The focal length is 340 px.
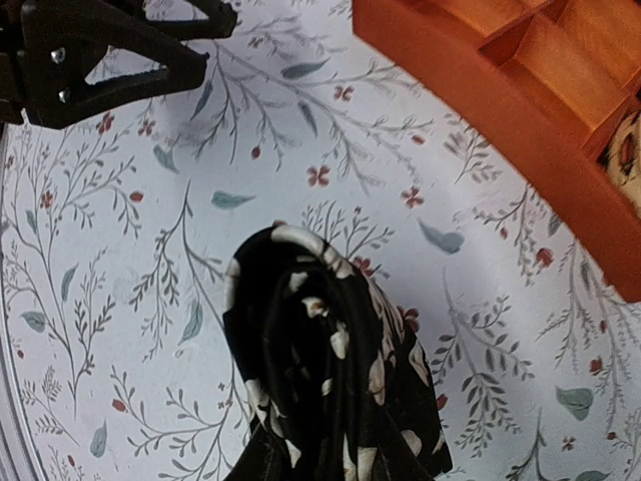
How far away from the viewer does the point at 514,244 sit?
175 mm

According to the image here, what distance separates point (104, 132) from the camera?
218mm

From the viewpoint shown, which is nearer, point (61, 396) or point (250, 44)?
point (61, 396)

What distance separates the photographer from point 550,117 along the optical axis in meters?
0.140

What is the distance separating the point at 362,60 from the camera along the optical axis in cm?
21.6

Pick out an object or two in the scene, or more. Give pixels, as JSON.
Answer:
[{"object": "coil", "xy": [331, 371]}]

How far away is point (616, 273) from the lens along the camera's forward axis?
15.3 centimetres

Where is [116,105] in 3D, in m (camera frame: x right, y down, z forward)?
(-0.090, -0.058, 0.124)

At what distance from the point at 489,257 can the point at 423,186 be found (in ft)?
0.179

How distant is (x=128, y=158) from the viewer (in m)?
0.209

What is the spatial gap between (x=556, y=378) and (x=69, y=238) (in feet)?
1.065

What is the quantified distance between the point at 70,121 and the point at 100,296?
0.113 meters

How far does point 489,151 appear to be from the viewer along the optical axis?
0.626 feet

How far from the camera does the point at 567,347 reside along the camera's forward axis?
15.6 centimetres

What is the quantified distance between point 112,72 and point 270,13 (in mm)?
147

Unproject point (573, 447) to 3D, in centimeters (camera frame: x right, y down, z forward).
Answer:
(14.9, 12.4, 13.8)

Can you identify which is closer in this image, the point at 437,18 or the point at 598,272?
the point at 598,272
